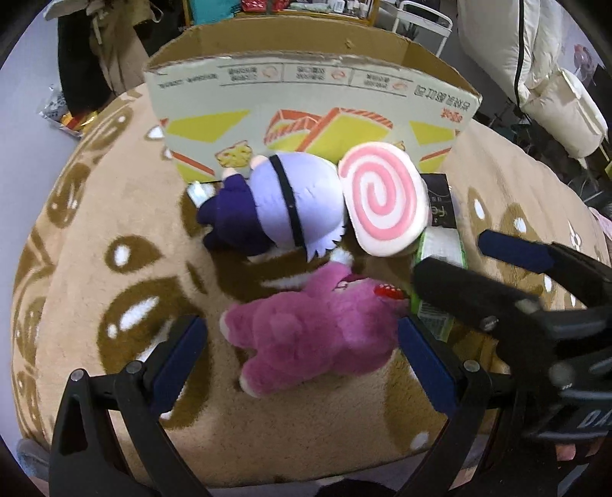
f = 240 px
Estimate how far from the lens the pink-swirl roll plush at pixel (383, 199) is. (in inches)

I'd say 5 in.

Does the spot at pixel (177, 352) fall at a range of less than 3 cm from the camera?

No.

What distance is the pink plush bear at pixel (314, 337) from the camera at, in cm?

The depth is 12 cm.

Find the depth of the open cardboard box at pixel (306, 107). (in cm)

Approximately 13 cm.

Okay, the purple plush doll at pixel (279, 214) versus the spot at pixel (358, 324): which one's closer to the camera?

The nearer one is the spot at pixel (358, 324).

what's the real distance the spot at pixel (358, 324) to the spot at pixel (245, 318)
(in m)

That's roughly 0.06 m.

